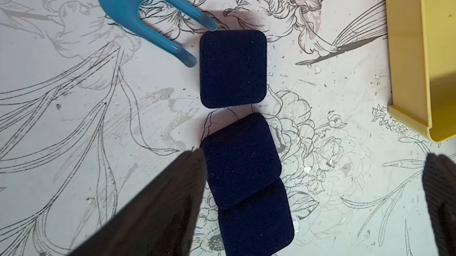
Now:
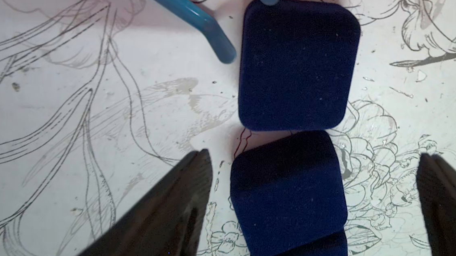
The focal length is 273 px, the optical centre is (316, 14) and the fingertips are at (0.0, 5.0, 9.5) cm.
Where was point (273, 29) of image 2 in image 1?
[215, 43]
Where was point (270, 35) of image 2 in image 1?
[214, 47]
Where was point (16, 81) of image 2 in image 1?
[59, 102]
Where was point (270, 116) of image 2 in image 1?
[219, 96]
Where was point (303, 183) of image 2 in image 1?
[248, 141]
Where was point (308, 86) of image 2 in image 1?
[240, 74]
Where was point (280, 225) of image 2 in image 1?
[235, 178]
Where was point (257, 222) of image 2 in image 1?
[219, 175]
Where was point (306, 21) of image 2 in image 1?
[234, 37]
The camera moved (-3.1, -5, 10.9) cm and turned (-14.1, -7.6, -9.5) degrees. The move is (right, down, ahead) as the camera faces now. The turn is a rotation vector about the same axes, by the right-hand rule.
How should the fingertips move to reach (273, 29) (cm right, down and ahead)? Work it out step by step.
In image 1: (215, 43)
Lens distortion: small
With the camera's turn undone = (215, 43) rotated by (14.1, 7.6, 9.5) degrees = (256, -38)
Parallax in y = -38 − 29 = -67 px
Pixels from centre = -38 − 14 = -52 px
Depth = (focal length × move down − pixels from centre × move ahead) / parallax = (273 × (-5) − (-52) × 10.9) / (-67) = (-1365 − (-566.8)) / (-67) = -798.2 / (-67) = 11.9 cm
Right of the camera = (x − centre x) × depth / focal length = (273 − 316) × 11.9 / 273 = -1.9 cm
Down from the camera = (y − centre y) × depth / focal length = (29 − 14) × 11.9 / 273 = 0.7 cm
From the fingertips = (right, down, depth) − fingertips = (-1.9, 0.7, 11.9) − (0.0, 5.0, 9.5) = (-1.9, -4.3, 2.4) cm
If I closed now, would that point be between the fingertips? no
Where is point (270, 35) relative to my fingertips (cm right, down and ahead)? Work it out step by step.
In image 1: (214, 47)
Lens distortion: small
With the camera's turn undone = (214, 47) rotated by (14.1, 7.6, 9.5) degrees = (255, -34)
Parallax in y = -34 − 35 = -69 px
Pixels from centre = -34 − 14 = -48 px
Depth = (focal length × move down − pixels from centre × move ahead) / parallax = (273 × (-5) − (-48) × 10.9) / (-69) = (-1365 − (-523.2)) / (-69) = -841.8 / (-69) = 12.2 cm
Right of the camera = (x − centre x) × depth / focal length = (270 − 316) × 12.2 / 273 = -2.1 cm
Down from the camera = (y − centre y) × depth / focal length = (35 − 14) × 12.2 / 273 = 0.9 cm
From the fingertips = (right, down, depth) − fingertips = (-2.1, 0.9, 12.2) − (0.0, 5.0, 9.5) = (-2.1, -4.1, 2.7) cm
If I closed now, would that point be between the fingertips? no
